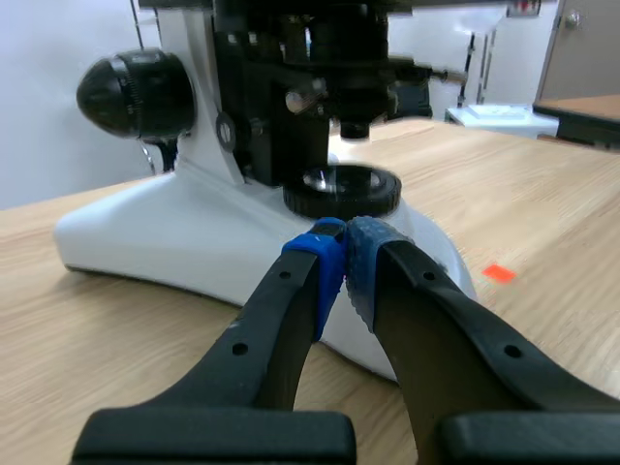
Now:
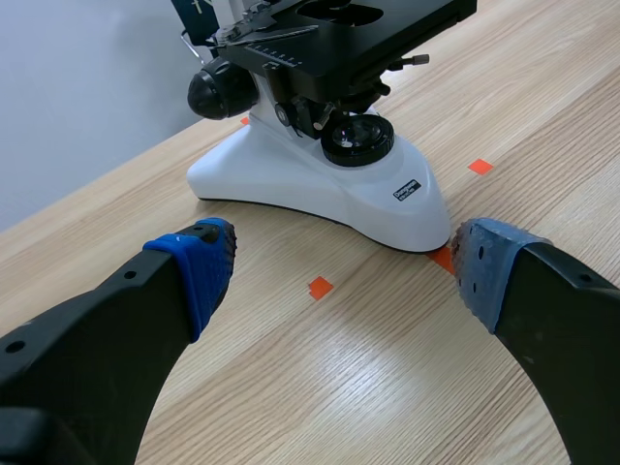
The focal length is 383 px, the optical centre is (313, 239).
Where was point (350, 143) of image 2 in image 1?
[331, 188]
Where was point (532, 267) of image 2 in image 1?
on the gripper
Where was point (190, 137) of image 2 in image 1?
[94, 199]
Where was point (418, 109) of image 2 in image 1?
hidden
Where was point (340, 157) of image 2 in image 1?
[315, 201]
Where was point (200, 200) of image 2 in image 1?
[68, 270]
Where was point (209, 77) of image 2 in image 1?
[123, 66]
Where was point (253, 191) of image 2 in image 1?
[156, 260]
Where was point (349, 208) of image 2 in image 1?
hidden
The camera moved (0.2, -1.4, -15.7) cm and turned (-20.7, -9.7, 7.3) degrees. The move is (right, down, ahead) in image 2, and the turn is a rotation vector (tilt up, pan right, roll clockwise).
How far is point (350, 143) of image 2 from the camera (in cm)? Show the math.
Match in image 1: (331, 188)
Lens distortion: small
Without the rotation = (331, 188) rotated by (20.7, 9.7, -7.3) degrees = (387, 23)
Parallax in y = 23 - 143 = -120 px
Pixels from centre = 23 - 239 = -216 px
Depth = (focal length * move down - pixels from centre * move ahead) / parallax = (383 * (-1.4) - (-216) * (-15.7)) / (-120) = (-536.2 - 3391.2) / (-120) = -3927.4 / (-120) = 32.7 cm
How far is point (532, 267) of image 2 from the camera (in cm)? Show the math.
Match in image 1: it moves with the camera, so can't triangulate
Depth ~ 9.2 cm
